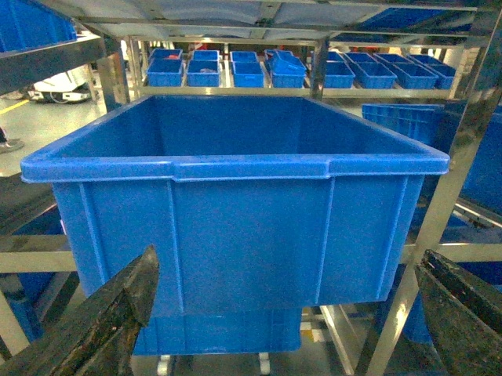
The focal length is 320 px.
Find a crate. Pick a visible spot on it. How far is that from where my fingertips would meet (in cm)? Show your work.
Where the fingertips would meet: pixel (286, 268), depth ~ 10.0 cm
Crate: pixel (274, 203), depth ~ 26.9 cm
Ahead = object depth - fingertip depth = 26.9 - 10.0 = 16.9 cm
Right of the fingertips ~ 0.5 cm
Down from the fingertips ~ -1.7 cm
Distance = sqrt(ahead**2 + right**2 + down**2) = sqrt(16.9**2 + 0.5**2 + (-1.7)**2) = 17.0 cm
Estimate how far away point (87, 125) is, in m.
0.403
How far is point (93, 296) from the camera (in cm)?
7.8
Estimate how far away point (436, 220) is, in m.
0.436
